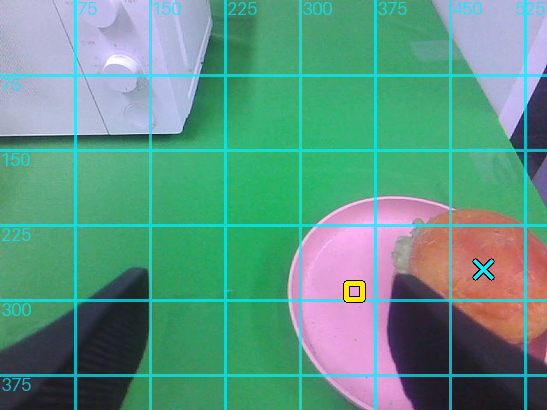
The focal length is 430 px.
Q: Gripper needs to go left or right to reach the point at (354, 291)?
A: right
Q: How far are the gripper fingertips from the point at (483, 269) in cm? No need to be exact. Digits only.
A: 17
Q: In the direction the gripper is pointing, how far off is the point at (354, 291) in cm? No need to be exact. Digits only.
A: 18
